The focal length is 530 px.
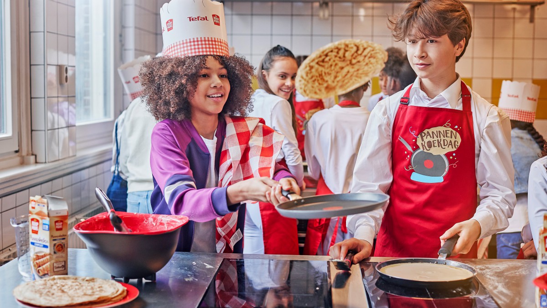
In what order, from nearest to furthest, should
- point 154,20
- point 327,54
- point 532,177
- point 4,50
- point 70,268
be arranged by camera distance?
point 70,268 → point 532,177 → point 4,50 → point 327,54 → point 154,20

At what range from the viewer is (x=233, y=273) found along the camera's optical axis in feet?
4.18

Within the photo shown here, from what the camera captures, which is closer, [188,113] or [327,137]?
[188,113]

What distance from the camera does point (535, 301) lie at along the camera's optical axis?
3.59 ft

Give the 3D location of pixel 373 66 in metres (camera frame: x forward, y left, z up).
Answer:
(2.77, -0.53, 0.46)

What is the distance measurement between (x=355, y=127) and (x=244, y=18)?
2.30 m

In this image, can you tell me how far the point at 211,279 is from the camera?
123 cm

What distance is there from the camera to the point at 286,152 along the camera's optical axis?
110 inches

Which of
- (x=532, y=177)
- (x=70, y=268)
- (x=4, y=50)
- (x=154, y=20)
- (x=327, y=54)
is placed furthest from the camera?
(x=154, y=20)

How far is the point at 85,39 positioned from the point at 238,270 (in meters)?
2.58

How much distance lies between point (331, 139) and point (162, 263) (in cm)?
165

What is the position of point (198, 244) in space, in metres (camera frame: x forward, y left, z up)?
(1.59, 0.23, -0.27)

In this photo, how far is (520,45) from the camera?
4504mm

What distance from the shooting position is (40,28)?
2.47m

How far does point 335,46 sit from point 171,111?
1.40 meters

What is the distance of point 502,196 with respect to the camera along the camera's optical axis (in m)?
1.56

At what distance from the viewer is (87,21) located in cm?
339

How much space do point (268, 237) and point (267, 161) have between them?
3.66 feet

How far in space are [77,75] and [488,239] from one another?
2594 mm

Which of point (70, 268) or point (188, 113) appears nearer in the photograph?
point (70, 268)

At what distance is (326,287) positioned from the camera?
1.19 meters

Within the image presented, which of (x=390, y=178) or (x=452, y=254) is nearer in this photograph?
(x=452, y=254)

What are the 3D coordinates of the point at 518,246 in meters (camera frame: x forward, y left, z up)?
(2.66, -1.24, -0.47)
